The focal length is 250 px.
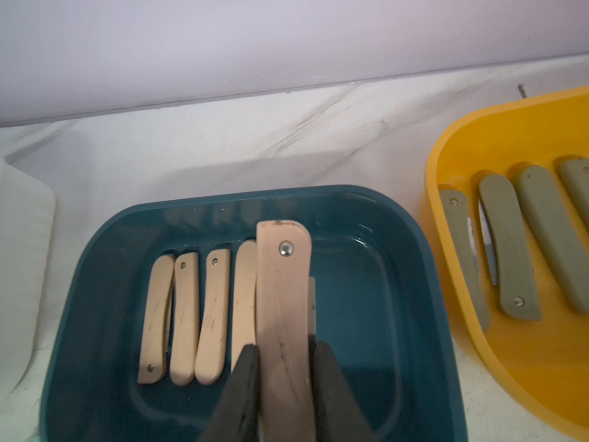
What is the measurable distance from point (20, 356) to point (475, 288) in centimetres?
40.3

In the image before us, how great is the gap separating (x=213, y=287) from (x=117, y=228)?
0.297 feet

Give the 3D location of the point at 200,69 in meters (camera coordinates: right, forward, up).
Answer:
(-0.115, 0.294, 0.172)

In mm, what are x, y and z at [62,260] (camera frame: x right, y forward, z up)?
(-263, 269, -42)

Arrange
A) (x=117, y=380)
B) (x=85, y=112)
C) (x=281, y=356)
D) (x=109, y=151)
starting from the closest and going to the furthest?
(x=281, y=356) < (x=117, y=380) < (x=109, y=151) < (x=85, y=112)

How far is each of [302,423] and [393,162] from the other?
0.682 feet

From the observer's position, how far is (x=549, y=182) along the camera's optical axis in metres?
0.191

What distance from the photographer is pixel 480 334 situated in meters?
0.127

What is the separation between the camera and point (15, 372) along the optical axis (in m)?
0.226

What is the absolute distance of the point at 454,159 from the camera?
0.624 ft

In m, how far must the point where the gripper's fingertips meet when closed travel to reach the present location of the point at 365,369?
0.114

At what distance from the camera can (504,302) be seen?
0.173 metres

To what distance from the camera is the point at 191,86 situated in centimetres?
31.5

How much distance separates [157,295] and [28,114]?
0.405 metres

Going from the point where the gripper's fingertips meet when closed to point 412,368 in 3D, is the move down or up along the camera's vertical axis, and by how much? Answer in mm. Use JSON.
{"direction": "down", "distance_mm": 39}

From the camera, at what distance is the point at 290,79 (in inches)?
11.62

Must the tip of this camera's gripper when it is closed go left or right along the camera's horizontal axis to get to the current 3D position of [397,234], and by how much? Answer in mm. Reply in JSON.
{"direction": "right", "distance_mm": 70}

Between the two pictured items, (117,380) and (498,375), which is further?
(117,380)

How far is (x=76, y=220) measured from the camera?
0.925ft

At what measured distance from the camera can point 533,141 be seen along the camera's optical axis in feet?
0.623

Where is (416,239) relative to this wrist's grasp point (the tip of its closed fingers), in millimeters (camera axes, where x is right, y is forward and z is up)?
(72, 47, 39)

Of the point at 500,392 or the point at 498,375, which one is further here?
the point at 500,392

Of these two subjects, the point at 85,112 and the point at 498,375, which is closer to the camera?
the point at 498,375

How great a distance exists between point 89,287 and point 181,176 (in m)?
0.134

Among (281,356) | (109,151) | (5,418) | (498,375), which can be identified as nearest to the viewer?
(281,356)

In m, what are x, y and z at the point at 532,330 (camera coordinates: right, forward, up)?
(0.158, 0.175, -0.068)

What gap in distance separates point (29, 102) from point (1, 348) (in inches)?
13.18
